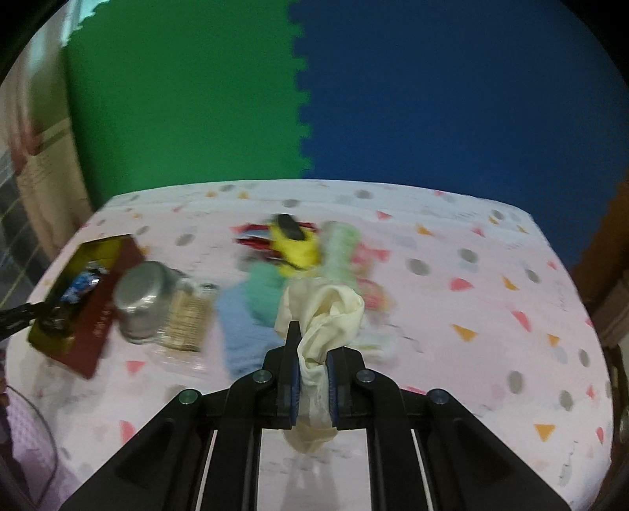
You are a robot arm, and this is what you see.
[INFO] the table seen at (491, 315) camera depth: 24.2 cm
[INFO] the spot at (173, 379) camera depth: 20.0 cm
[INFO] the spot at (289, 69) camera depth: 34.5 cm
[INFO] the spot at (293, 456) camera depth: 15.6 cm
